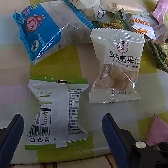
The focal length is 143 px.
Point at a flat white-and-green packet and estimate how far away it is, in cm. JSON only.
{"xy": [58, 112], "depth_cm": 11.1}
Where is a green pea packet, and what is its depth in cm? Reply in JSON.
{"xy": [163, 54], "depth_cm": 15.6}
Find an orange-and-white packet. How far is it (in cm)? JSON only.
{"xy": [141, 24], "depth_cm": 15.9}
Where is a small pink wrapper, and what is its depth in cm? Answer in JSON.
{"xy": [163, 7], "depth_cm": 19.8}
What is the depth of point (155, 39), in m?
0.169
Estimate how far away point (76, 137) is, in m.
0.120
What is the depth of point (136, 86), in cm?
15.9
